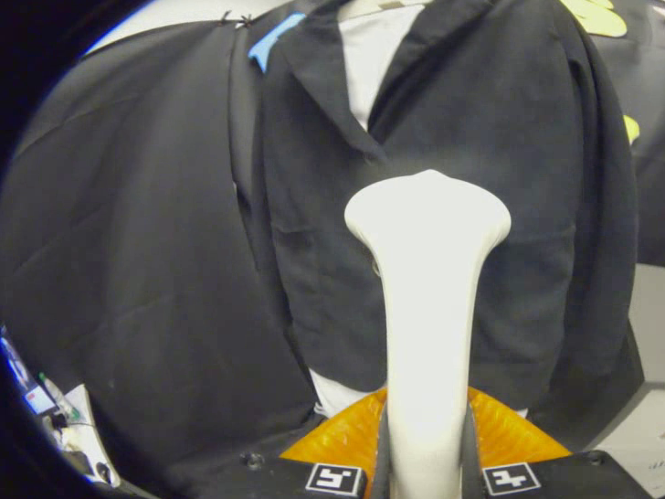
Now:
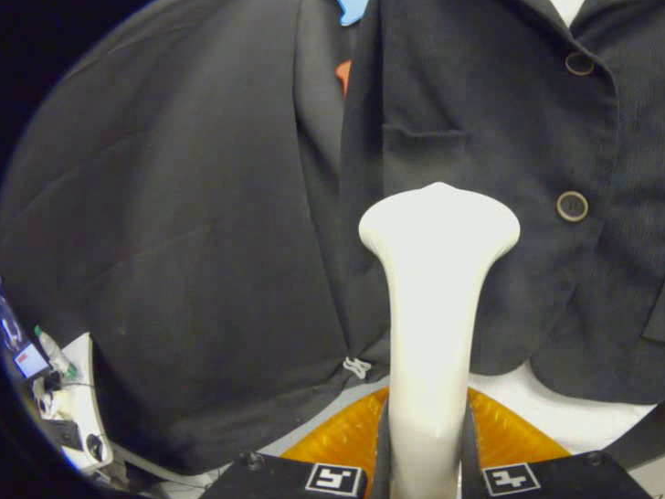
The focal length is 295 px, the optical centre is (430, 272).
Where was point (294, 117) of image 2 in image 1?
[235, 191]
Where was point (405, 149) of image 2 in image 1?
[285, 240]
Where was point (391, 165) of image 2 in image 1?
[280, 251]
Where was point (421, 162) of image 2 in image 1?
[294, 248]
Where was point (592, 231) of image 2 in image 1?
hidden
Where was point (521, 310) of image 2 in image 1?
[373, 345]
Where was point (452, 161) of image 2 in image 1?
[310, 247]
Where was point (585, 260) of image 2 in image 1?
hidden
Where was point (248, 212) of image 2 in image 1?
[207, 279]
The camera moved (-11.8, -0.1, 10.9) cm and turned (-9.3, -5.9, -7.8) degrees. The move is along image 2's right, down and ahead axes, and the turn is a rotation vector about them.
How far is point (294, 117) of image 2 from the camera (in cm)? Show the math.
Match in image 1: (235, 191)
Lens distortion: too large to triangulate
Estimated depth: about 65.8 cm
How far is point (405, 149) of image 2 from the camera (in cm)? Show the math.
Match in image 1: (285, 240)
Lens distortion: too large to triangulate
Estimated depth: about 24.2 cm
